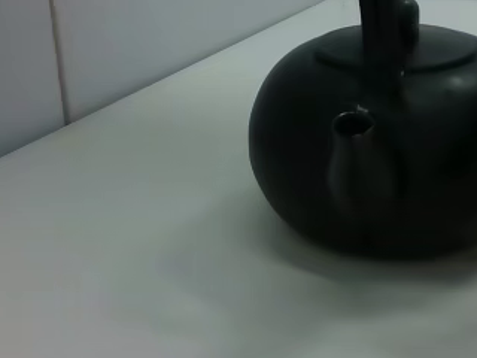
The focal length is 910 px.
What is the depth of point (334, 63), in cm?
37.9
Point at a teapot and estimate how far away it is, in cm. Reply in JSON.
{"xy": [401, 136], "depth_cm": 34.9}
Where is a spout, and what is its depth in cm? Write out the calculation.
Location: (361, 176)
Edges: (328, 167), (394, 167)
Apparent size = 394 - 328 = 66 px
Physical size ~ 2.5 cm
Depth = focal length * physical size / apparent size = 910 * 2.5 / 66 = 34.5 cm
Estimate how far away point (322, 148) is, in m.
0.370
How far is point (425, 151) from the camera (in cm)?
34.6
